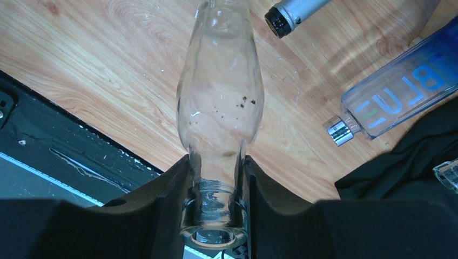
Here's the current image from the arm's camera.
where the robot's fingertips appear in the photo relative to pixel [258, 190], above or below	above
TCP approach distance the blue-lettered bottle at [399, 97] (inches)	4.5
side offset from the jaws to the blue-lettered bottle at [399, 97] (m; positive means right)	0.202
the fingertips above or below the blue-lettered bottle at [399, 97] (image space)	below
